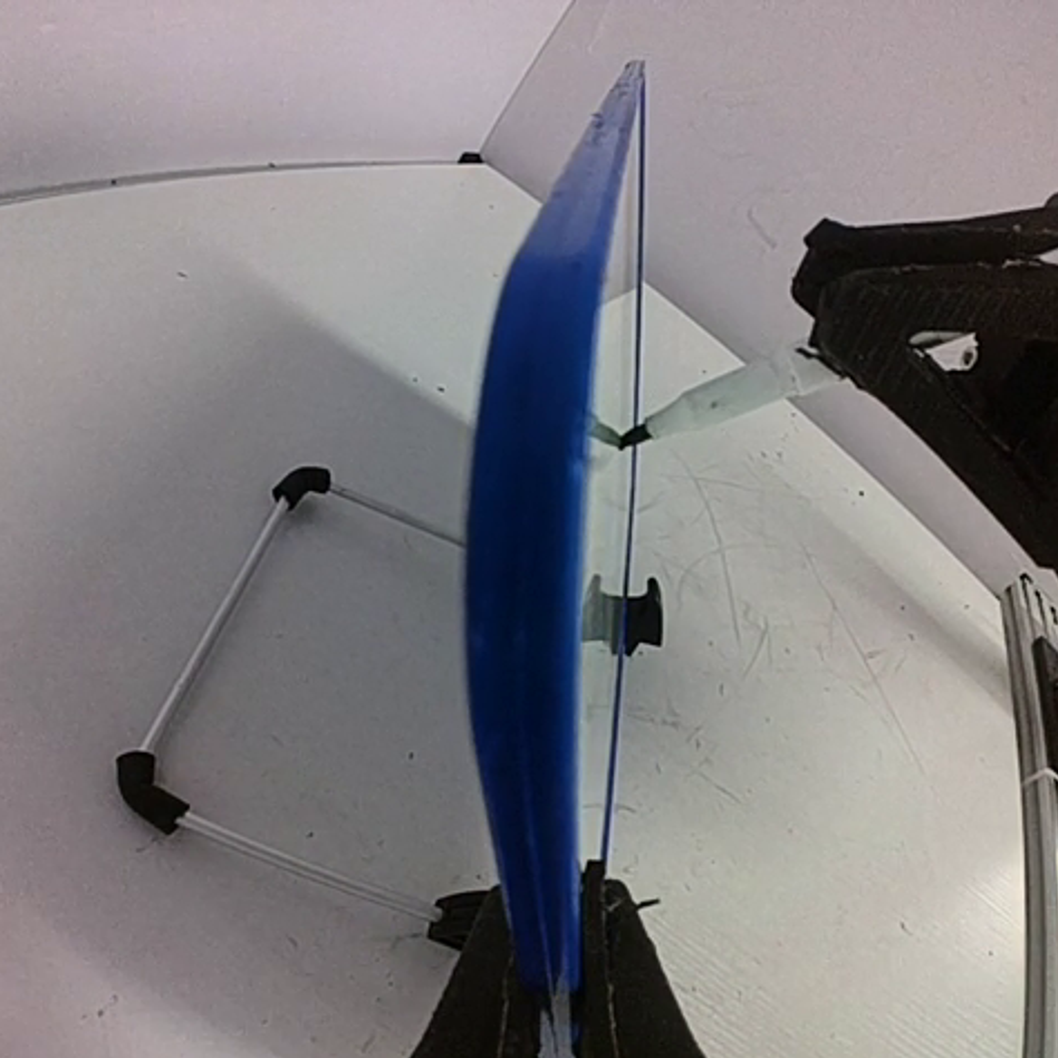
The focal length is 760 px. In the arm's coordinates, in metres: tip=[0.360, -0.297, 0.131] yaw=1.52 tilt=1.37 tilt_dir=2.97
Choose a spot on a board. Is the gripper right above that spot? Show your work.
Board: pixel (547, 559)
Spot straight below the gripper: (325, 1046)
Gap right in the picture ~ -0.035 m, ignoring height (the point only appears right of the landing spot because of the viewpoint)
Gap up in the picture ~ -0.008 m, ignoring height (the point only appears above the landing spot because of the viewpoint)
Picture right, in the arm's axes = (cos(yaw), sin(yaw)) = (cos(1.52), sin(1.52)) = (0.051, 0.999)
Picture up, in the arm's axes = (-sin(yaw), cos(yaw)) = (-0.999, 0.051)
Move = gap right * picture right + gap up * picture up = -0.035 * (0.051, 0.999) + (-0.008) * (-0.999, 0.051) = (0.006, -0.035) m
Target = tip + move = (0.360, -0.297) + (0.006, -0.035) = (0.366, -0.332) m
Distance to move = sqrt(0.006**2 + (-0.035)**2) = 0.036 m
Lined up (within 0.02 m)? 0.036 >= 0.02, so no
